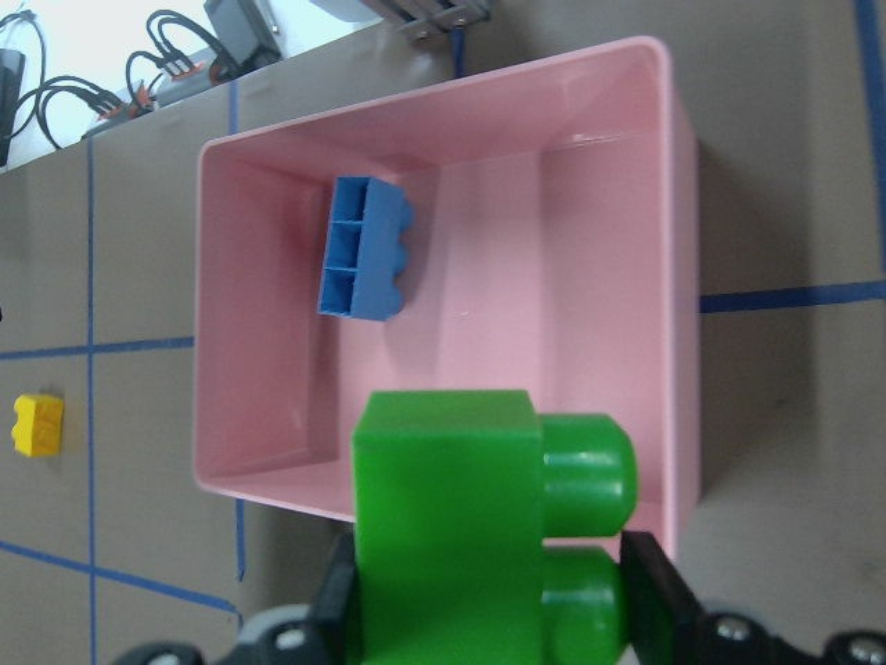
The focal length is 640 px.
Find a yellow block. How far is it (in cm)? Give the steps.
Position in the image: (38, 426)
Endpoints: (34, 457), (39, 394)
Apparent size = sqrt((39 - 34)**2 + (457 - 394)**2) = 63 px
Physical size ~ 6.9 cm
Distance from the camera = focal length * physical size / apparent size = 640 * 6.9 / 63 = 70.1 cm
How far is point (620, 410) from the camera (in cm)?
38.8
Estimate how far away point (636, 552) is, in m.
0.141
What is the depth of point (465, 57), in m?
0.456
